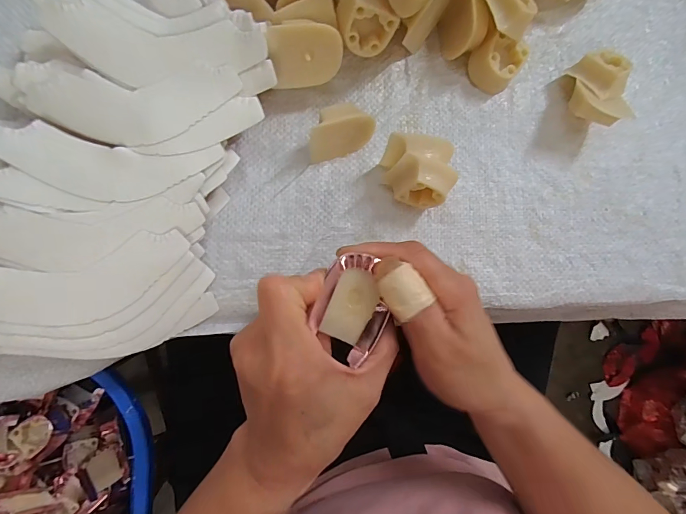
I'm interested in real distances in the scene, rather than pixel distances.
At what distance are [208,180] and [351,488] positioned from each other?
245 millimetres

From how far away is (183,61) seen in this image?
0.702 feet

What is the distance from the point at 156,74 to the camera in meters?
0.214

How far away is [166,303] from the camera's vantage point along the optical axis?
0.234m

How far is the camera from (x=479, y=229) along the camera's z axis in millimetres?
274

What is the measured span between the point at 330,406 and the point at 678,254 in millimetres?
302

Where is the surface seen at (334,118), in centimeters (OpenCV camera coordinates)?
(-0.6, -9.0, 24.0)

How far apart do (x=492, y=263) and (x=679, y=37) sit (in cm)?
25.9

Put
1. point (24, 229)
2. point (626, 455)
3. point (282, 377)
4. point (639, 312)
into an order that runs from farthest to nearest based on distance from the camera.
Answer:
1. point (626, 455)
2. point (639, 312)
3. point (24, 229)
4. point (282, 377)

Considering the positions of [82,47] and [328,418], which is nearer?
[328,418]

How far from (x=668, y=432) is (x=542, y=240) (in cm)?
108.4

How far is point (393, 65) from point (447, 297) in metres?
0.187

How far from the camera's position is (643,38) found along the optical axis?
30.6cm

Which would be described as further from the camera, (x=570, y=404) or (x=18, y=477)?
(x=570, y=404)

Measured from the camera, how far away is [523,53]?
0.268 m

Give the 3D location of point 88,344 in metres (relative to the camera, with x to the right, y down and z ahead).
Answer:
(-0.154, 0.053, 0.223)

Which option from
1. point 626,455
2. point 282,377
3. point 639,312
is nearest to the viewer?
point 282,377

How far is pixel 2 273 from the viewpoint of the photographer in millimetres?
204

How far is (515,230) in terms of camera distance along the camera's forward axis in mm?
278

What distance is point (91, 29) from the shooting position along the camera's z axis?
0.206 meters

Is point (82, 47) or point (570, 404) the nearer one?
point (82, 47)

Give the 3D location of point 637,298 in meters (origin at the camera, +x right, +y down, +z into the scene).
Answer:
(0.226, 0.032, 0.284)

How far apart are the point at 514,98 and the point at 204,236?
0.836 ft
